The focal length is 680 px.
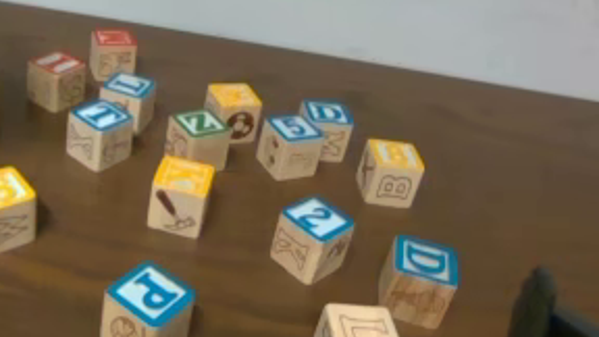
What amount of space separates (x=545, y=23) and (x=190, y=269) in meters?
0.424

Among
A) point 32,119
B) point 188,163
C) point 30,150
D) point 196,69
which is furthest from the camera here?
point 196,69

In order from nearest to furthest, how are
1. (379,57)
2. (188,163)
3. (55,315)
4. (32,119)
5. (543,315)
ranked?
(543,315), (55,315), (188,163), (32,119), (379,57)

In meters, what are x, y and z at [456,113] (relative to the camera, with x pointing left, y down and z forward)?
(-0.125, -0.047, 0.591)

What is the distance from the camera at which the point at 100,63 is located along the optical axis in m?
0.487

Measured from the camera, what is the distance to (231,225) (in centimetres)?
39.7

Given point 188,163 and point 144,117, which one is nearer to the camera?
point 188,163

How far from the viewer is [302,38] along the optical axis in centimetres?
62.6

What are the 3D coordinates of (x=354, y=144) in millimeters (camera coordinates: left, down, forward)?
(-37, -18, 511)

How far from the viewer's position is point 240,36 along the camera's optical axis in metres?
0.621

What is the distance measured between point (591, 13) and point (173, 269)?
18.00 inches

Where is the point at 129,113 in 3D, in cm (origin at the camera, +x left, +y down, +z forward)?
(10.6, -3.4, 40.9)

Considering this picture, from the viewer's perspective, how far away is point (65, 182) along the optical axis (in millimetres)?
390

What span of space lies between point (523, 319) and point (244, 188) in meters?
0.332

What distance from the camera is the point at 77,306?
316 millimetres

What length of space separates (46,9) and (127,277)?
382mm

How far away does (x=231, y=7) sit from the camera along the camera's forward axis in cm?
60.5

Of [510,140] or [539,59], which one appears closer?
[510,140]

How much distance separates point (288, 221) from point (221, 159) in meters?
0.086

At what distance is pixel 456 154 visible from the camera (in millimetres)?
533

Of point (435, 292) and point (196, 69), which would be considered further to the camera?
point (196, 69)

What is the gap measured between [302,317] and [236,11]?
0.340 metres

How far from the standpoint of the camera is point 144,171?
0.418 metres
